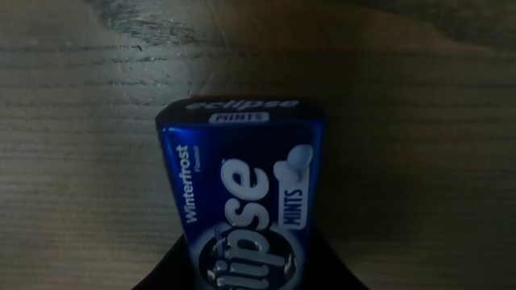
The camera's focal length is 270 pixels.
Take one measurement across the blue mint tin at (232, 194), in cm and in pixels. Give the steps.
Physical span: about 3.3 cm
Edge pixels: (174, 194), (314, 194)
Span in the image = 314 - 174 = 140 px
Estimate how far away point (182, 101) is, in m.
0.077
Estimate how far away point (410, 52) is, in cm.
7.2
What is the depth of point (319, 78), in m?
0.076
